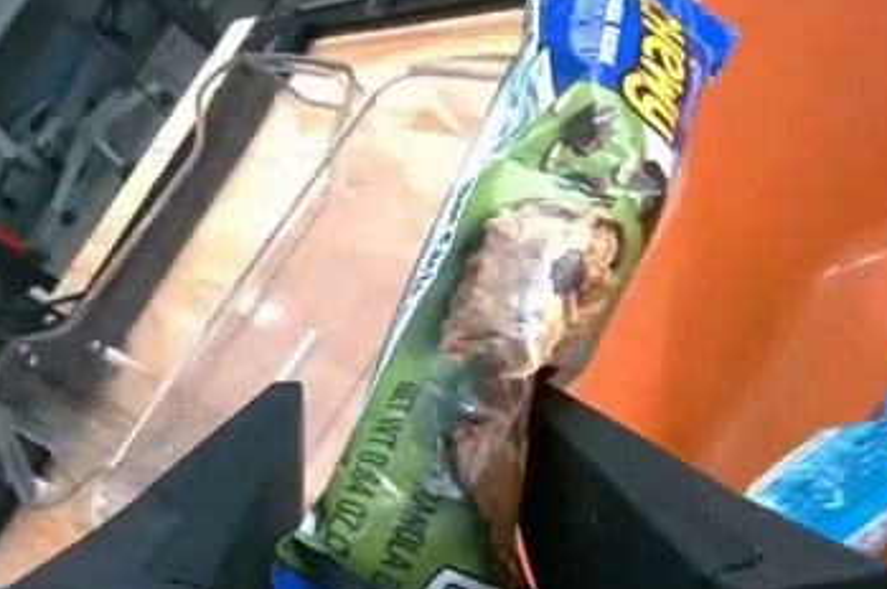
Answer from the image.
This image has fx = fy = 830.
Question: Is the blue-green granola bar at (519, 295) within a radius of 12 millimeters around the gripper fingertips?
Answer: Nope.

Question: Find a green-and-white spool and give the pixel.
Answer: No green-and-white spool visible.

